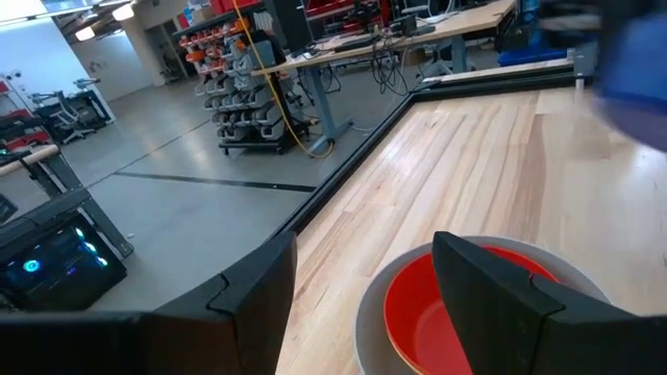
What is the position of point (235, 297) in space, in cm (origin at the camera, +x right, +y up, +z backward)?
(-1.9, -2.0, -6.4)

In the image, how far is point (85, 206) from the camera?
6.925ft

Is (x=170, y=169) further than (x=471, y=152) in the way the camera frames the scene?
Yes

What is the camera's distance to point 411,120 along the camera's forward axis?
0.701 meters

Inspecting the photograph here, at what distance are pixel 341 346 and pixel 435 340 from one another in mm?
91

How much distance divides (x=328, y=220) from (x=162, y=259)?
2092mm

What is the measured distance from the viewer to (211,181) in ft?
10.137

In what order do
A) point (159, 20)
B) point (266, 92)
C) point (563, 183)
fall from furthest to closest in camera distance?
1. point (159, 20)
2. point (266, 92)
3. point (563, 183)

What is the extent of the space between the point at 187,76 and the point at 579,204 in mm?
6720

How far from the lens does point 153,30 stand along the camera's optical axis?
549.5cm

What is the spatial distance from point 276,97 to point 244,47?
1.604ft

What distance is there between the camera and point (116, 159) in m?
4.276

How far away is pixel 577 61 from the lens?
63.7cm

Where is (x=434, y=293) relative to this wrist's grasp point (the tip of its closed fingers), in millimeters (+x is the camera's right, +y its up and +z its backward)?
(69, -64, -162)

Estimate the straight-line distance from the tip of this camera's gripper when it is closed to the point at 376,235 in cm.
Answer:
30.5

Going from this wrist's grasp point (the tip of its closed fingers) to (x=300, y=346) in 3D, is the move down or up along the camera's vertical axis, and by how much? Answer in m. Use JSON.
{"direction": "down", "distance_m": 0.121}

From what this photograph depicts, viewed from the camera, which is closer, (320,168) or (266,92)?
(320,168)

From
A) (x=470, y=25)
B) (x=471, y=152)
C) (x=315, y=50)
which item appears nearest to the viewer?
(x=471, y=152)

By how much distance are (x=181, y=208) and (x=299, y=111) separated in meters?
1.489

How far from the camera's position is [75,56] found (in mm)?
5158

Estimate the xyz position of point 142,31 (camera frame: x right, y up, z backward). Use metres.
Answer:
(-3.117, 2.554, -5.363)

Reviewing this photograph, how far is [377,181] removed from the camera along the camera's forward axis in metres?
0.522

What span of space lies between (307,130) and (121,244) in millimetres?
1915

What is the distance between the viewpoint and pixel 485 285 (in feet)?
0.247

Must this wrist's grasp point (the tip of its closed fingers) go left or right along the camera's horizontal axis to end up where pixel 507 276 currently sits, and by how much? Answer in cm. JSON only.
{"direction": "right", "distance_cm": 2.7}

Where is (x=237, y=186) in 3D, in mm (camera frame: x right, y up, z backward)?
(-833, 31, -2833)

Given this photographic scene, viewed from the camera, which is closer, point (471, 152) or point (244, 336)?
point (244, 336)
